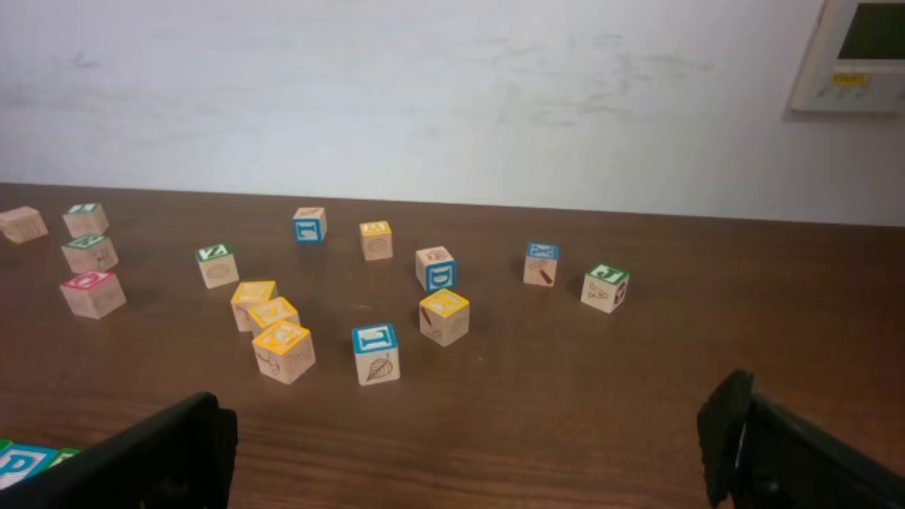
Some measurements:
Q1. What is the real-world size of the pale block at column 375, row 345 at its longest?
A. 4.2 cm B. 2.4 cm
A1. A

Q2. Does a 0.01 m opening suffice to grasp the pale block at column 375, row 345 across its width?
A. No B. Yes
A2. A

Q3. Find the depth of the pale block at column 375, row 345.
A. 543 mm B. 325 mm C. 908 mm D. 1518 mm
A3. B

